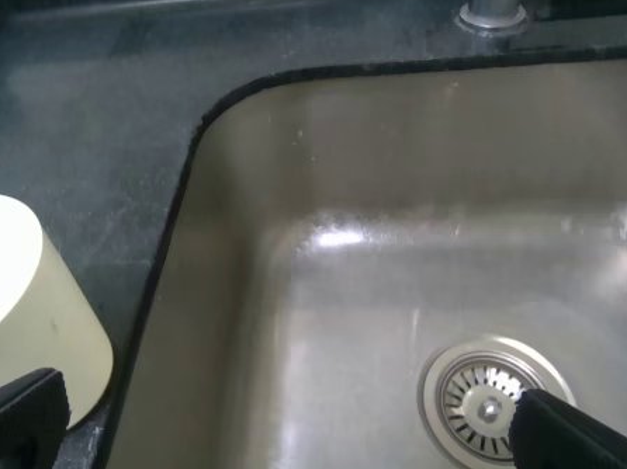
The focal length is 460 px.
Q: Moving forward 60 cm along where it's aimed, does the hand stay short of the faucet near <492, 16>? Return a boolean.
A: false
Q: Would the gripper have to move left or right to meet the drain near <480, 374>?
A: right
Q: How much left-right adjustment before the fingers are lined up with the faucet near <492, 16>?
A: 15.4 cm to the right
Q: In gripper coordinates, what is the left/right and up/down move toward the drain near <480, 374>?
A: 15.6 cm to the right / 20.5 cm down
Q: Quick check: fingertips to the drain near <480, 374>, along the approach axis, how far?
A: around 21.7 cm
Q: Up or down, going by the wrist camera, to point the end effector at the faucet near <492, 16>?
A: up
